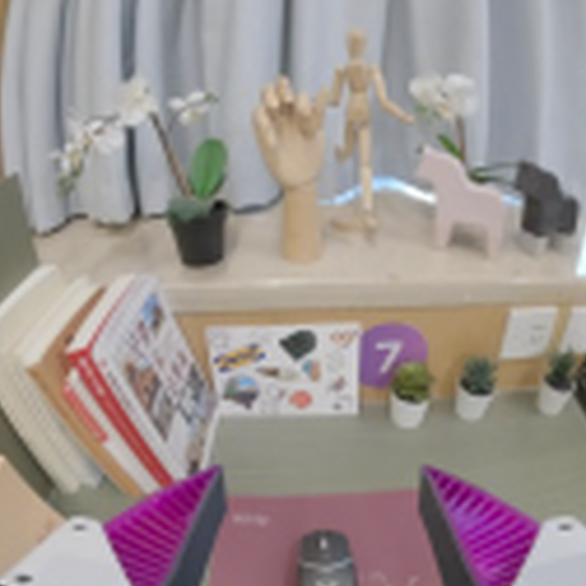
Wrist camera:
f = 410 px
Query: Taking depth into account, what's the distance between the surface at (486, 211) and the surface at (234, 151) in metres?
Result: 0.461 m.
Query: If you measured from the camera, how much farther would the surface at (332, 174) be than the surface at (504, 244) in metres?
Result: 0.164 m.
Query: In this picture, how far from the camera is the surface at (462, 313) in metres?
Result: 0.542 m.
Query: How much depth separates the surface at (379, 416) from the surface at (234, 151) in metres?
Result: 0.145 m.
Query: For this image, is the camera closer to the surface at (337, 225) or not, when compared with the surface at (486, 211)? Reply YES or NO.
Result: NO.
